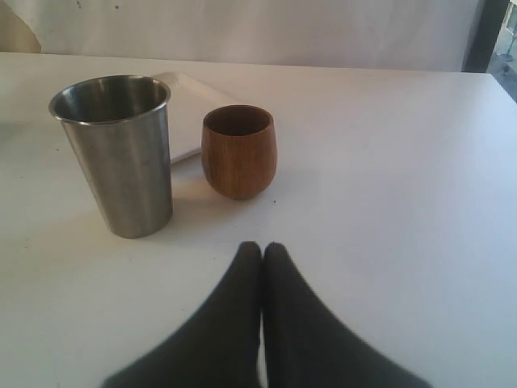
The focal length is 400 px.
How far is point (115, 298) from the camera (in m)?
0.301
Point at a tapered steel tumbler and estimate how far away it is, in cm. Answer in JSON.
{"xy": [121, 153], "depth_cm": 29.1}
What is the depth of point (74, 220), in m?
0.376
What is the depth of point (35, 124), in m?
0.535
